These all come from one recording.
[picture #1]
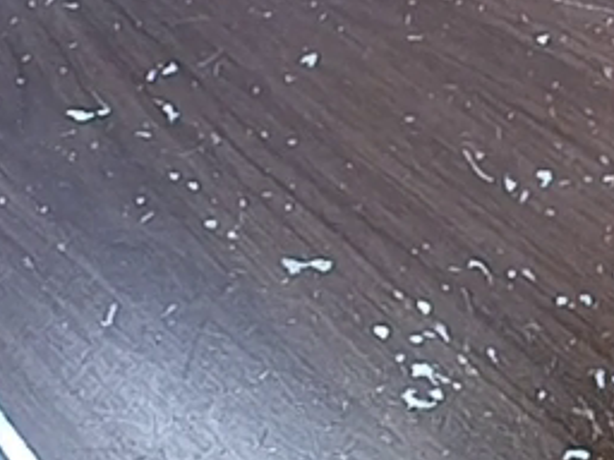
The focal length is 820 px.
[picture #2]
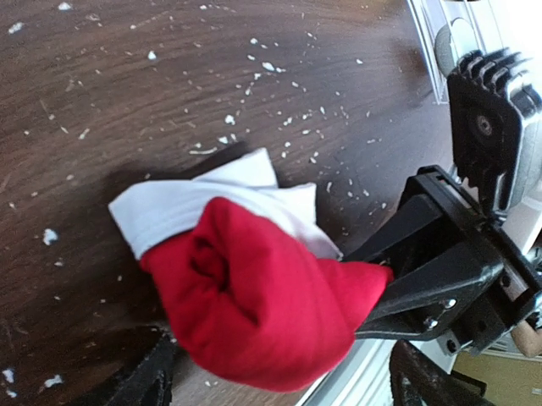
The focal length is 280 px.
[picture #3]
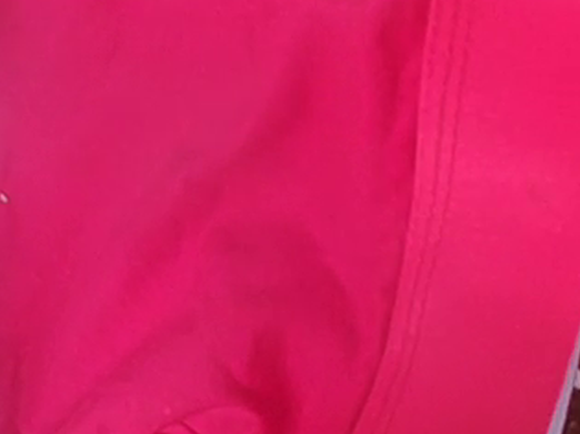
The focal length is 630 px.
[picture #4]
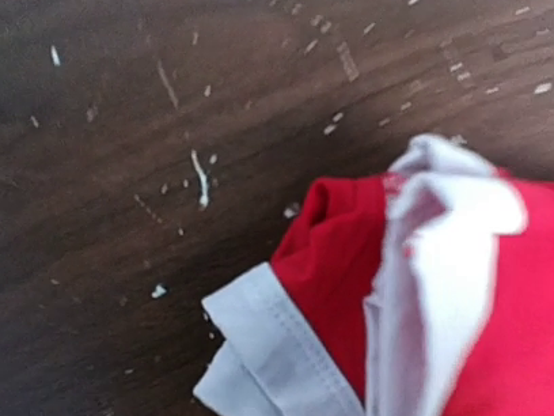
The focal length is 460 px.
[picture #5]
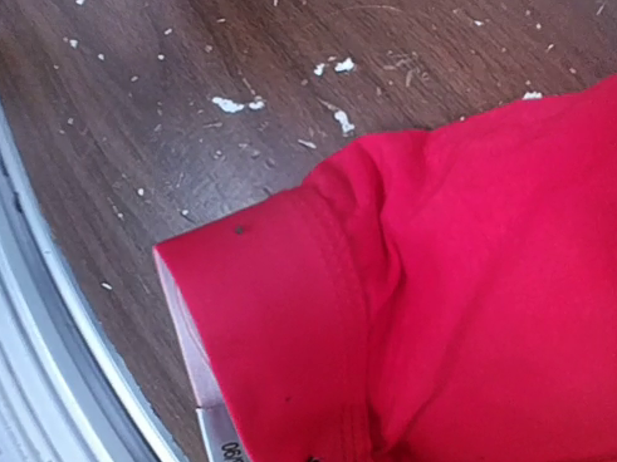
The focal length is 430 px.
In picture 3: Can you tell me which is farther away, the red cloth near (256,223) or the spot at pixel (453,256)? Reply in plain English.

Out of the red cloth near (256,223) and the spot at pixel (453,256), the one further from the camera is the red cloth near (256,223).

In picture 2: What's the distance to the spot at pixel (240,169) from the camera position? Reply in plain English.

The spot at pixel (240,169) is at a depth of 4.2 inches.

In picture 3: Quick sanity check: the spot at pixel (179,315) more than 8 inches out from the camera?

no

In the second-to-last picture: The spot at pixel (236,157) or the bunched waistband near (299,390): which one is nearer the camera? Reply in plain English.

In the depth comparison of the spot at pixel (236,157) and the bunched waistband near (299,390), the closer one is the bunched waistband near (299,390).

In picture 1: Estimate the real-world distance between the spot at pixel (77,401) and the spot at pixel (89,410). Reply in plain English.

A straight line from the spot at pixel (77,401) to the spot at pixel (89,410) would be 0.2 inches long.

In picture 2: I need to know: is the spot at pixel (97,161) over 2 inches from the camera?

yes

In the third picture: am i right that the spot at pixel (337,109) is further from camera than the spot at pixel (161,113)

no

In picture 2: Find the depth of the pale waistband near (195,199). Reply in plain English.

Looking through the camera, the pale waistband near (195,199) is about 3.3 inches away.

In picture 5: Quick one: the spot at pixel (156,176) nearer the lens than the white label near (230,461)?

no

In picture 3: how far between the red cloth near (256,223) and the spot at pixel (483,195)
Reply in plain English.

As the crow flies, the red cloth near (256,223) to the spot at pixel (483,195) is 1.9 inches.

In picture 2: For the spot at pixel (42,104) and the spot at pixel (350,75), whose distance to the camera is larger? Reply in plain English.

Ranking the spot at pixel (42,104) and the spot at pixel (350,75) by depth, the farther comes out as the spot at pixel (350,75).

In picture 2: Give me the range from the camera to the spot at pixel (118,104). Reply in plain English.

The estimated depth of the spot at pixel (118,104) from the camera is 3.2 inches.

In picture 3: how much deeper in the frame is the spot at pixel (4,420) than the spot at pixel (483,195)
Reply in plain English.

Seen from the camera, the spot at pixel (4,420) lies further off than the spot at pixel (483,195) by about 2.6 inches.

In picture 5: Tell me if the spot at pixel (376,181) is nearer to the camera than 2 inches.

no

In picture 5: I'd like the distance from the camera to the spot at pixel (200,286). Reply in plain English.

Measured from the camera, the spot at pixel (200,286) is 2.9 inches away.

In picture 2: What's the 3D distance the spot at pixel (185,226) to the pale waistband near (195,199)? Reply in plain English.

The distance from the spot at pixel (185,226) to the pale waistband near (195,199) is 0.4 inches.

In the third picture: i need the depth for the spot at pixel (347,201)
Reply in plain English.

The camera sees the spot at pixel (347,201) at a depth of 4.5 inches.

